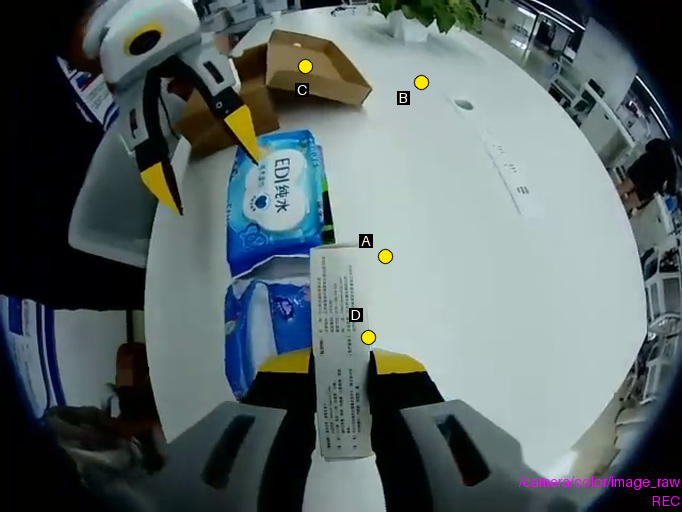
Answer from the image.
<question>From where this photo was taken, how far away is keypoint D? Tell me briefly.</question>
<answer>That's 10.4 centimetres.</answer>
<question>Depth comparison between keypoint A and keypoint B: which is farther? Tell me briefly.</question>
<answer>Looks like keypoint B.</answer>
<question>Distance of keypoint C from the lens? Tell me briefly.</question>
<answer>32.1 centimetres, roughly.</answer>
